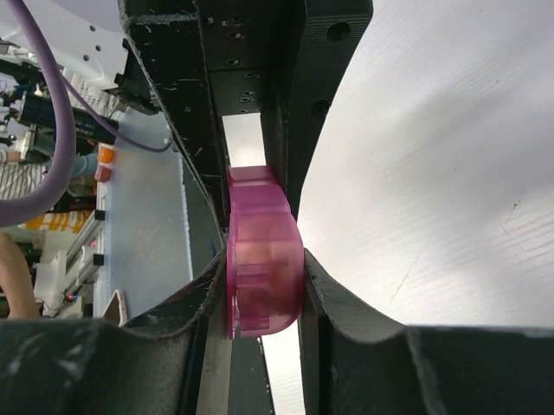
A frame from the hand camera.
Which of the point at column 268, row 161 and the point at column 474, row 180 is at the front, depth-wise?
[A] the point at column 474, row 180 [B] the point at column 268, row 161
[B]
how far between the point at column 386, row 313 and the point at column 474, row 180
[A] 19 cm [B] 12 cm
[B]
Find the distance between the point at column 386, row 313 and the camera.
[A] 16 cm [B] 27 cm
[B]
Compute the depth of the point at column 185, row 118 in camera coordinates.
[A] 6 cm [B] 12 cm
[B]
